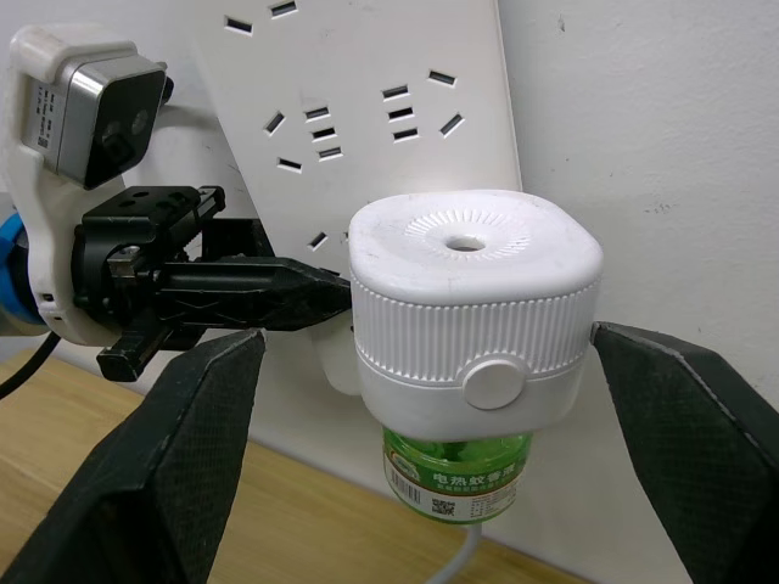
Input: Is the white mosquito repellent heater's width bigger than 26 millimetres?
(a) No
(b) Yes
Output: b
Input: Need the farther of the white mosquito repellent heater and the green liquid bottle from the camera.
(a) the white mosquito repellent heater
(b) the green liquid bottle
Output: b
